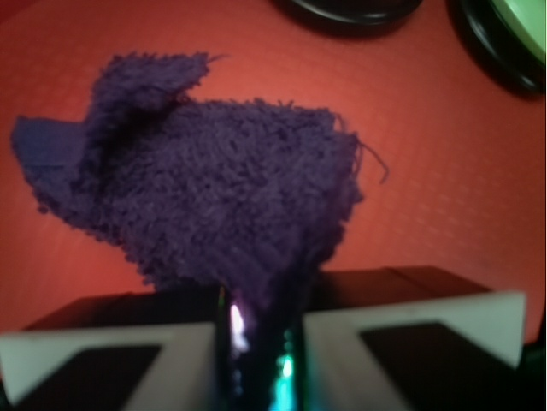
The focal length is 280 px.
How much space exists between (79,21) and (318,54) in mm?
115

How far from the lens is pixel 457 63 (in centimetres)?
13.9

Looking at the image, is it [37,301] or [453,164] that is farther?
[453,164]

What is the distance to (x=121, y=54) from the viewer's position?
123 mm

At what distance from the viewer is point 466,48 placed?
140 mm

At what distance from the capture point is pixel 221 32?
0.129m

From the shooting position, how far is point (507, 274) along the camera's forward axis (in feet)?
0.425

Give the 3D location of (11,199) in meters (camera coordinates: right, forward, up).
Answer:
(-0.107, 0.113, 0.005)

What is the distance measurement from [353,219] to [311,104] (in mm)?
56

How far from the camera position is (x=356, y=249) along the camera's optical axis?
12.4cm

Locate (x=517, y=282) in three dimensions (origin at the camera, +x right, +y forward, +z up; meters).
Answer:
(0.130, 0.130, -0.037)

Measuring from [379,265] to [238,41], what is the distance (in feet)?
0.399

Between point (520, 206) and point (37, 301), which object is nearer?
point (37, 301)

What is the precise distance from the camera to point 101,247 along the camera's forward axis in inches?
4.50

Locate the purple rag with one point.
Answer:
(205, 205)

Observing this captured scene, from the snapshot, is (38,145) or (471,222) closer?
(38,145)

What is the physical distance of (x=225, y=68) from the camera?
0.127 meters

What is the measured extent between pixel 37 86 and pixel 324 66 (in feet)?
0.437
